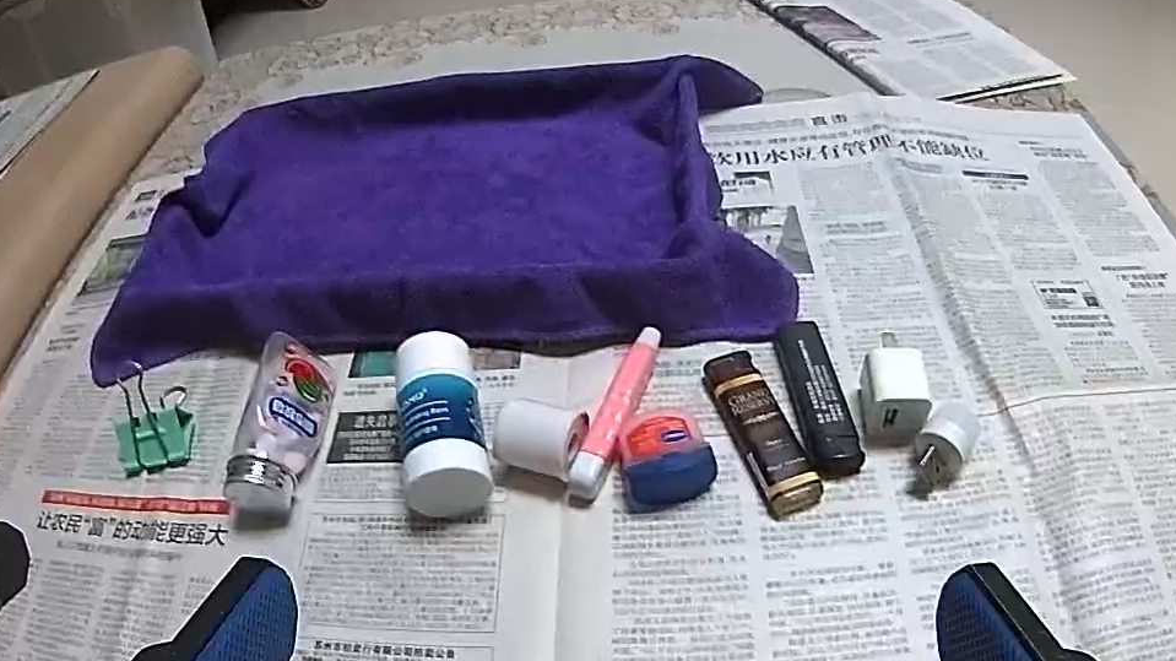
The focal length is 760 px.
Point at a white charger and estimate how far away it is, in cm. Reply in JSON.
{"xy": [892, 395], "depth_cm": 28.8}
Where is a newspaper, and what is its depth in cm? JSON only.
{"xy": [884, 25], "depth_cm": 57.3}
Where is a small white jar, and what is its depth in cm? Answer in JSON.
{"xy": [442, 440], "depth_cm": 28.0}
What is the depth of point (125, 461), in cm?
31.7
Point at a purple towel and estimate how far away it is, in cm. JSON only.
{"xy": [489, 207], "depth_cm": 42.5}
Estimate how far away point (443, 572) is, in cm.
27.9
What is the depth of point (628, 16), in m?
0.61
